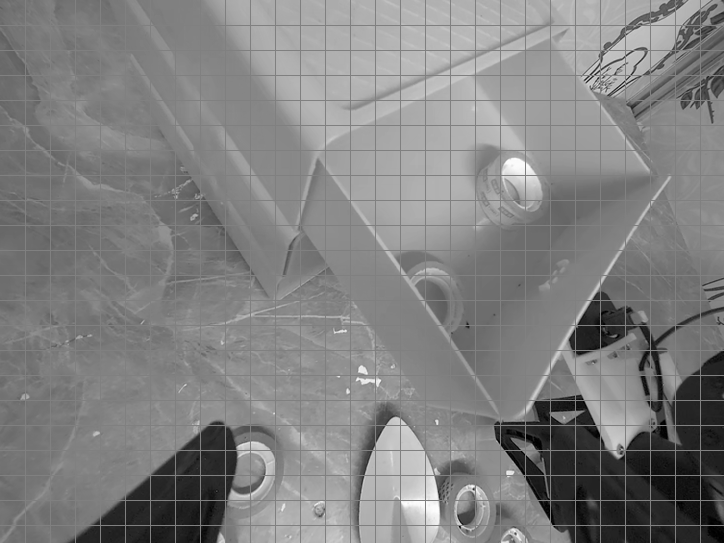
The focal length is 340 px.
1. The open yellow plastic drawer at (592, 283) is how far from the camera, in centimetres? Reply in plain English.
14.2 centimeters or so.
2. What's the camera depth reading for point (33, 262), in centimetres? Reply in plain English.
The depth is 27.2 centimeters.
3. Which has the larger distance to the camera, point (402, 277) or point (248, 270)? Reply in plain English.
Point (248, 270).
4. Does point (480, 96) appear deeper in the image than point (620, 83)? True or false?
False.
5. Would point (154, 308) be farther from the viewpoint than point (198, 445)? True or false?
True.
